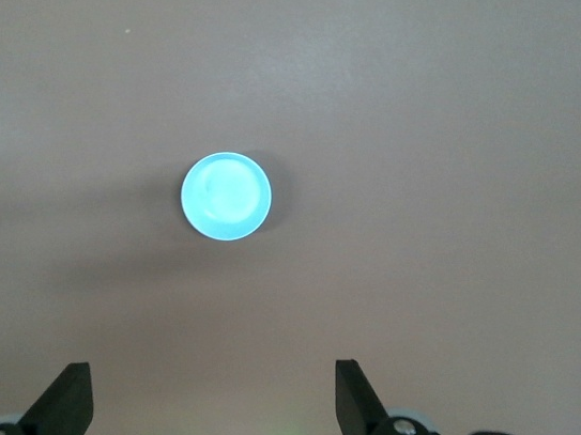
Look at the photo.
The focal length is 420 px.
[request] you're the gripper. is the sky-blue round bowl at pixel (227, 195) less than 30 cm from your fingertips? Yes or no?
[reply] no
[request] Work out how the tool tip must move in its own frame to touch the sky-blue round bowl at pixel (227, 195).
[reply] 0.5 cm left, 4.2 cm up and 42.5 cm forward
